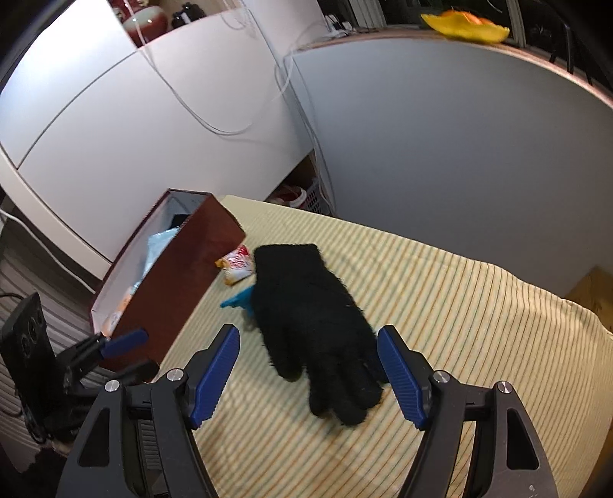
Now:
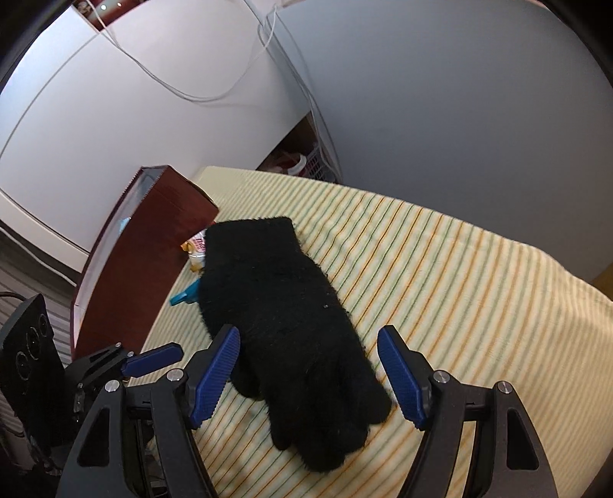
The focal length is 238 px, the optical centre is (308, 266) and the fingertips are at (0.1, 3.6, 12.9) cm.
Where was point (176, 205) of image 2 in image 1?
[213, 228]
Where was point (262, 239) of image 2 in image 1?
[299, 259]
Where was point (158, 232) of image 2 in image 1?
[194, 249]
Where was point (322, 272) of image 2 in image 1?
[341, 283]
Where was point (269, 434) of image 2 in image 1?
[305, 406]
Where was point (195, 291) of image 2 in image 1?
[247, 297]
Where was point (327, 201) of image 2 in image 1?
[341, 234]
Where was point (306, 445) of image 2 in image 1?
[340, 405]
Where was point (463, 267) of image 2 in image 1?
[439, 279]
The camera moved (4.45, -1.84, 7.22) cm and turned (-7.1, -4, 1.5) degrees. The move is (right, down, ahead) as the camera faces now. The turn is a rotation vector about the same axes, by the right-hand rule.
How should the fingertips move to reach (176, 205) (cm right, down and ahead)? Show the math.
In image 1: (213, 228)
Lens distortion: too large to triangulate
Depth by eye ≈ 25.4 cm
Right of the camera ≈ -16.2 cm
Down from the camera ≈ -7.5 cm
From the fingertips = (right, down, depth) − fingertips = (-16.2, -7.5, 25.4) − (0.1, 3.6, 12.9) = (-16.3, -11.1, 12.5) cm
Between the fingers? no
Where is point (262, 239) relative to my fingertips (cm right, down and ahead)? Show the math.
In image 1: (299, 259)
Lens distortion: small
Corrected for the turn = (299, 259) rotated by (7.1, 4, -1.5) degrees = (315, 229)
Shift in x = 315 − 262 = 53 px
Pixels from centre = 315 − 308 = 7 px
Depth = (focal length × move right − pixels from centre × move ahead) / shift = (238 × 4.45 − 7 × 7.22) / 53 = (1059.1 − 50.54) / 53 = 1008.56 / 53 = 19.0 cm
Right of the camera = (x − centre x) × depth / focal length = (262 − 308) × 19.0 / 238 = -3.7 cm
Down from the camera = (y − centre y) × depth / focal length = (239 − 266) × 19.0 / 238 = -2.2 cm
From the fingertips = (right, down, depth) − fingertips = (-3.7, -2.2, 19.0) − (0.1, 3.6, 12.9) = (-3.8, -5.8, 6.1) cm
Between the fingers? no
